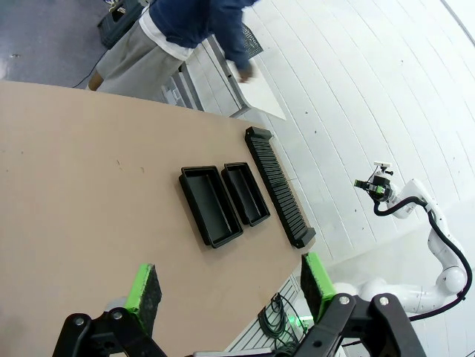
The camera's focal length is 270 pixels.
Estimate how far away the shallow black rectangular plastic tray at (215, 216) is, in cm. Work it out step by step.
Actual size ≈ 18.6 cm
Opposite edges: (195, 167), (226, 242)
Size in pixels = sqrt((226 - 195)^2 + (242 - 167)^2) = 81 px
Distance from the camera = focal length * actual size / size in pixels = 270 * 18.6 / 81 = 62.0 cm
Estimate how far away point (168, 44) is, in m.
1.002
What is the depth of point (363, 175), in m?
1.829
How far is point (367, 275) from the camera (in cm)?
186.1
